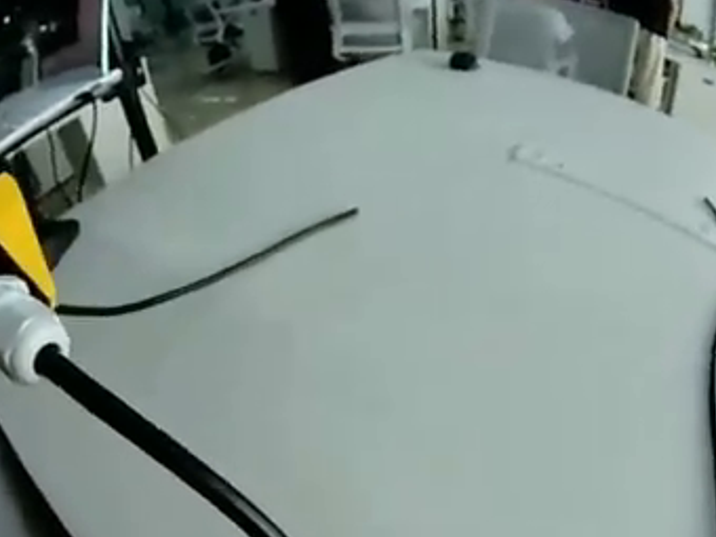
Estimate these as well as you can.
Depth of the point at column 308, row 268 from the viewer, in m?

Roughly 0.364 m.

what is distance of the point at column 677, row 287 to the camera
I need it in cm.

That's 33.9 cm.

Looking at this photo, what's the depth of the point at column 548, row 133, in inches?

I'd say 24.0 in.

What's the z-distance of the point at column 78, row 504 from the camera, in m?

Maybe 0.203 m.

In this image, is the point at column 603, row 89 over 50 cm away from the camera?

yep

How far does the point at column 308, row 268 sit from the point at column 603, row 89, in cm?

~103.1 cm

